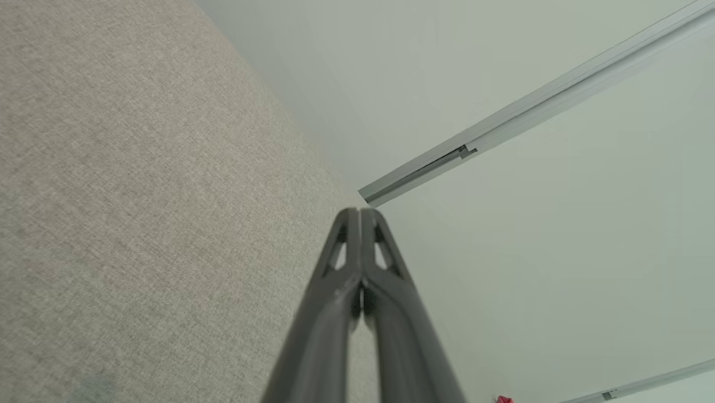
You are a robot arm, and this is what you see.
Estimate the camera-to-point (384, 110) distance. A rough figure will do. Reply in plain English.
About 70 centimeters from the camera.
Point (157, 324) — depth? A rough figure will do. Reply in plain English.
It's about 17 centimeters away.
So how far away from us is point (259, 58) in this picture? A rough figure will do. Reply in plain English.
Roughly 66 centimeters from the viewpoint.
